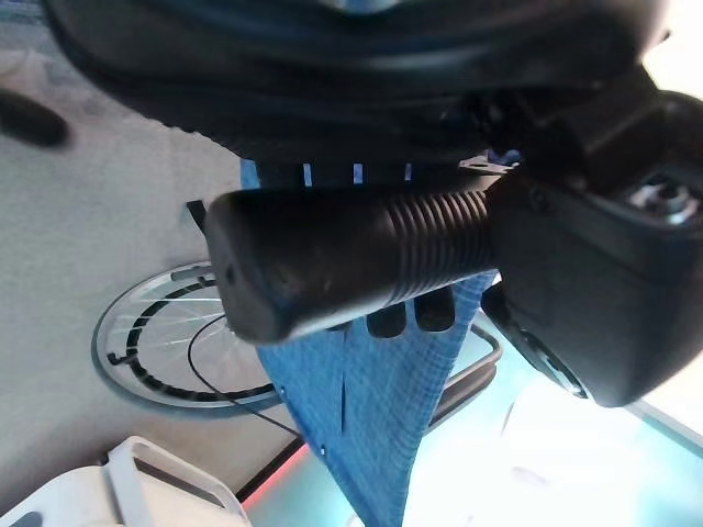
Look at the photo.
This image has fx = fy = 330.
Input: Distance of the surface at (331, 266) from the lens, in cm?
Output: 6.9
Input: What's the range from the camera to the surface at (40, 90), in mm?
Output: 528
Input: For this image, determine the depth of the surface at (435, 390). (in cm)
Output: 17.6
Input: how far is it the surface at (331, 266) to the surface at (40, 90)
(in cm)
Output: 76.1
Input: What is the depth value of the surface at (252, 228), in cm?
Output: 6.4
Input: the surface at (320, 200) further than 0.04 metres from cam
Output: yes
